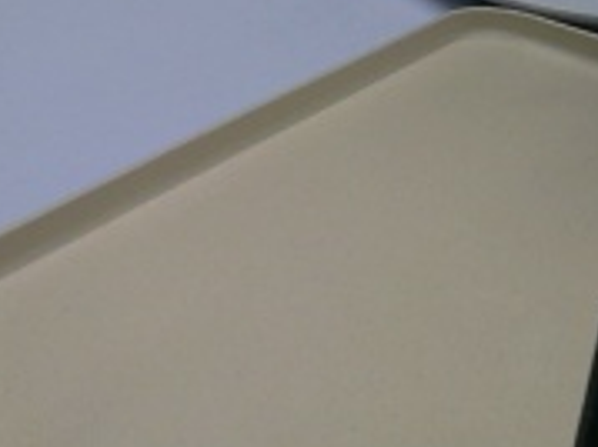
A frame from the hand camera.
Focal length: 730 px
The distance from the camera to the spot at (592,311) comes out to 10 inches.
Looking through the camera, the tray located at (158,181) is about 11 inches away.
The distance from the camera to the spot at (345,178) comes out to 12 inches.
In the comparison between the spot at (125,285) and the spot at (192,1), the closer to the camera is the spot at (125,285).
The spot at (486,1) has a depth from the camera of 18 inches.
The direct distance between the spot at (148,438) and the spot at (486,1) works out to 14 inches.
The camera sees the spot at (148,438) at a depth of 7 inches.
